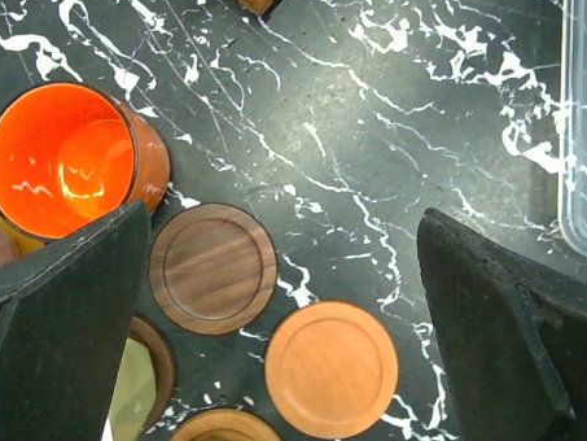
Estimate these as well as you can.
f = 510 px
If only the left half of the picture were kept, would the orange-red cup be cropped out?
1: no 2: yes
1
From the camera's point of view, which way should the gripper move to get away from the orange-red cup, right or left?
1: right 2: left
1
